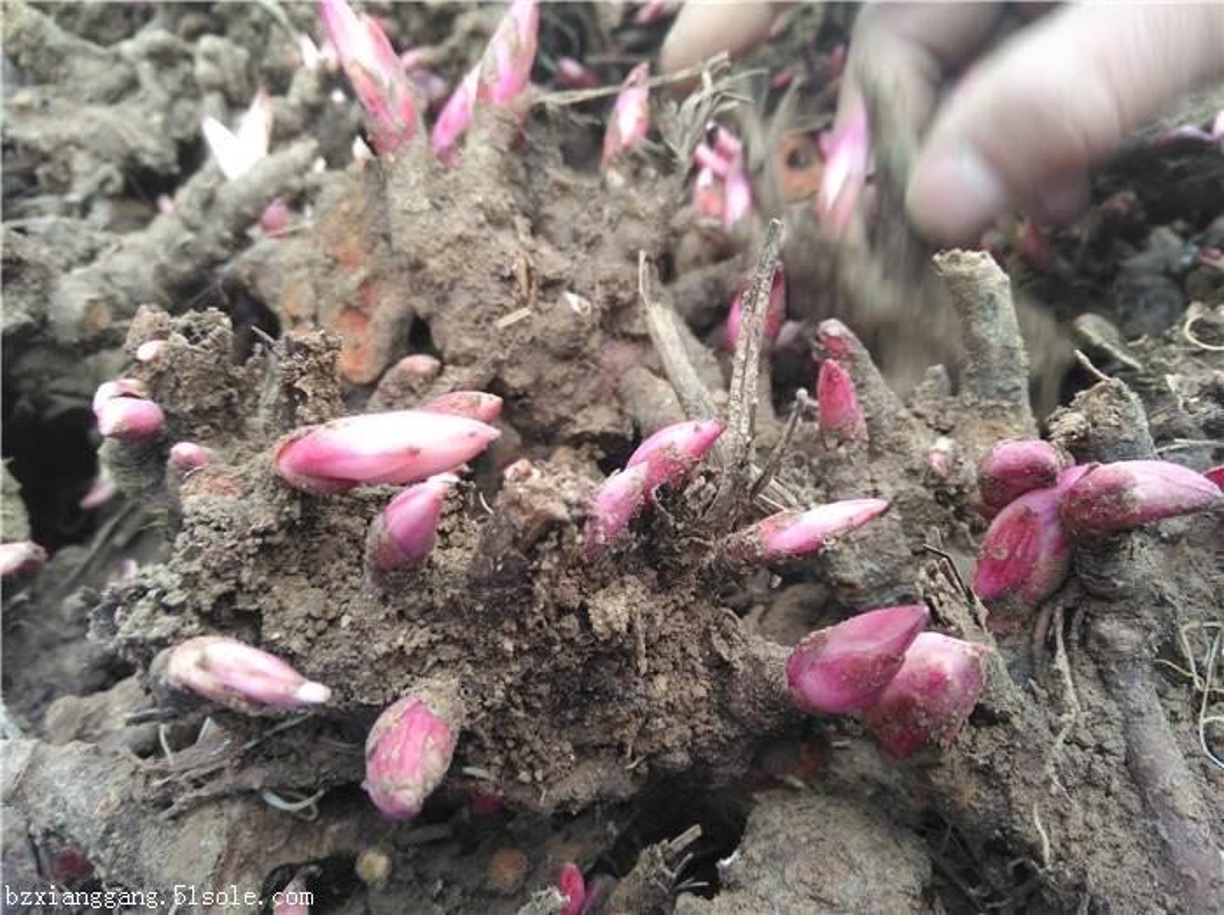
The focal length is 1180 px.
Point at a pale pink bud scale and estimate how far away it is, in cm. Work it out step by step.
Position in the image: (378, 450)
Edges: (273, 464), (499, 433)
Apparent size = sqrt((499 - 273)^2 + (464 - 433)^2) = 228 px
True size ≈ 3.1 cm
Distance from the camera = focal length * true size / apparent size = 1180 * 3.1 / 228 = 16.0 cm
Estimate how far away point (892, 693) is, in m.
0.164
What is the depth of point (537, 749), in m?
0.171
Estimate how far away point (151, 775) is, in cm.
18.1
